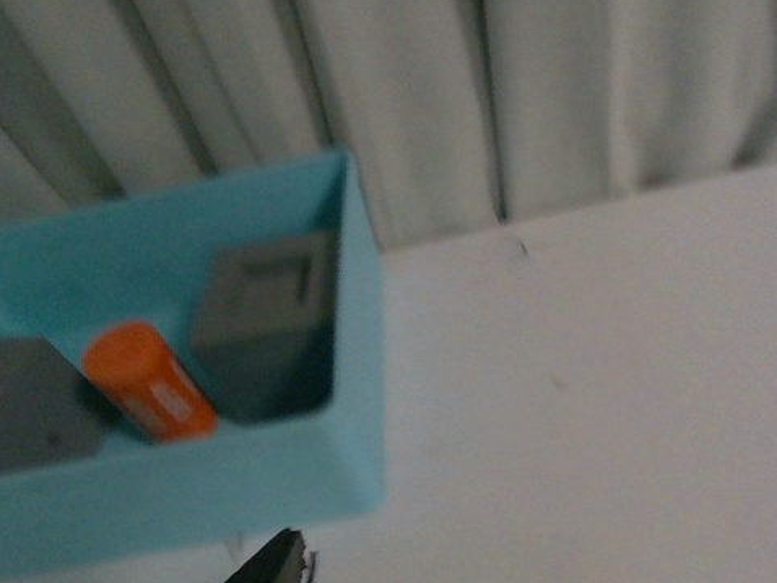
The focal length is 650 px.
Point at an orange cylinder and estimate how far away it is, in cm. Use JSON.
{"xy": [130, 361], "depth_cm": 36.5}
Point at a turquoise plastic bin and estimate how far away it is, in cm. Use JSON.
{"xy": [72, 296], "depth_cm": 49.5}
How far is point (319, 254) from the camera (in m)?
0.397
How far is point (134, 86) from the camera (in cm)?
39.9
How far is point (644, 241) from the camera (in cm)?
48.0
